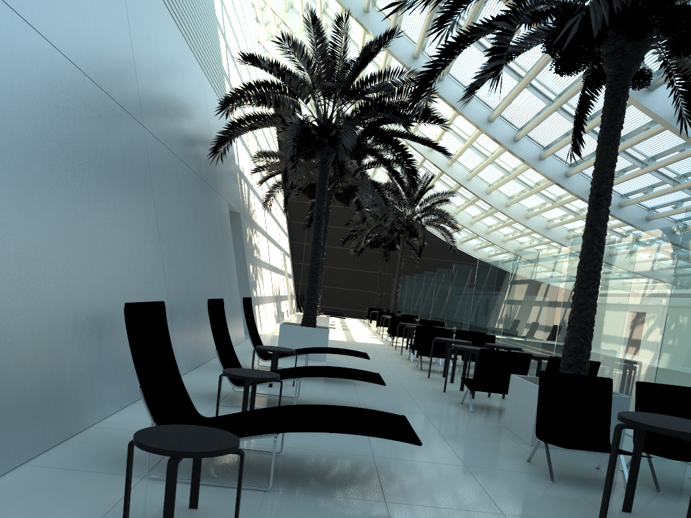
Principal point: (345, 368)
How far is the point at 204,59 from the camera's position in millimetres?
12744

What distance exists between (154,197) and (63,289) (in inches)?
132

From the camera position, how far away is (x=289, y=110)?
36.8ft

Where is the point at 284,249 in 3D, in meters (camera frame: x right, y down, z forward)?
(-3.22, -6.26, 31.06)

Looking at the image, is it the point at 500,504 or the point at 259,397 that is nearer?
the point at 500,504

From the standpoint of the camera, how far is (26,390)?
160 inches

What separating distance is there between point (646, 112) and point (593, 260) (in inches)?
295

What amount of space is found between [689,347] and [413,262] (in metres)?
27.4

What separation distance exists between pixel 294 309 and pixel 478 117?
1841 cm

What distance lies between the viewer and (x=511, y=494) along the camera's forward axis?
4.53m

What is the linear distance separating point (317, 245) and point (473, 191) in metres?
13.8

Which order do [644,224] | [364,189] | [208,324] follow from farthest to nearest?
[644,224]
[364,189]
[208,324]

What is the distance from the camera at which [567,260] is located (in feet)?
33.5

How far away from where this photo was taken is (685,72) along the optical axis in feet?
24.1

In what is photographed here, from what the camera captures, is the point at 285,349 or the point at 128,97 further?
the point at 285,349

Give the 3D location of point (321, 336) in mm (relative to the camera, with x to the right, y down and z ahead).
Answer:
(-480, -632, 11785)

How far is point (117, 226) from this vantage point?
6.23m

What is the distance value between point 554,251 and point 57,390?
910cm

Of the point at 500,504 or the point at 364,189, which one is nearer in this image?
the point at 500,504

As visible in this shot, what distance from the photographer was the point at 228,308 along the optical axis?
12359 mm

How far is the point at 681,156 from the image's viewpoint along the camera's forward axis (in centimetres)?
1335

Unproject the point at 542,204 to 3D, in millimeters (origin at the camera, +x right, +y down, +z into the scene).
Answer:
(7550, -6287, 22580)

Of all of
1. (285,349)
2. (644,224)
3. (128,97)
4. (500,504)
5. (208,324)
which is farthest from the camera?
(644,224)
